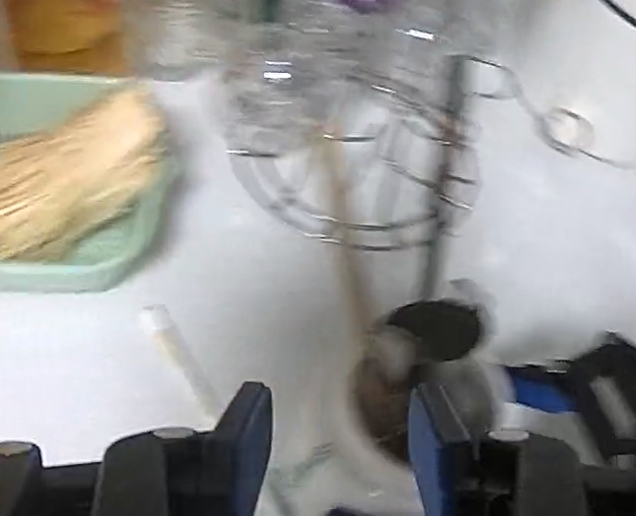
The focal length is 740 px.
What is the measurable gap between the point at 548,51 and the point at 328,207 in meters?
0.22

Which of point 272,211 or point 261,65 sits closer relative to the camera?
point 261,65

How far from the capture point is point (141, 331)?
0.41m

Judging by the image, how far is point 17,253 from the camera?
1.232ft

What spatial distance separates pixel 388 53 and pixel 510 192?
0.453 ft

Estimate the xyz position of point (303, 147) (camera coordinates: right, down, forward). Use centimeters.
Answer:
(-1.0, -7.7, 50.9)

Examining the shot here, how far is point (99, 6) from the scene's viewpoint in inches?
16.49

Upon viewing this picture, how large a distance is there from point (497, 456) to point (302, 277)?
0.35 m

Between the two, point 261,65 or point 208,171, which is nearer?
point 261,65

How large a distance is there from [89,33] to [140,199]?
0.386 ft

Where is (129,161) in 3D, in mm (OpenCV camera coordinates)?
(-100, -51, 381)

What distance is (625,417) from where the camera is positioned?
11.20 inches

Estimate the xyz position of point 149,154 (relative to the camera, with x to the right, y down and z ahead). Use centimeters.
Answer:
(-8.9, -5.5, 38.2)

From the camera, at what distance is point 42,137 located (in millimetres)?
382

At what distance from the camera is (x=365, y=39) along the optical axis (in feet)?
1.45

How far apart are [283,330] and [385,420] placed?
0.546 feet

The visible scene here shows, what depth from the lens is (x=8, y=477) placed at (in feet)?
0.29

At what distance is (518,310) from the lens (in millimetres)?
472

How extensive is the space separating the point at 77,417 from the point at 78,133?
152 mm

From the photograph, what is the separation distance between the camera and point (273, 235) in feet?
1.53

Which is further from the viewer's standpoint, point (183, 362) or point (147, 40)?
point (147, 40)
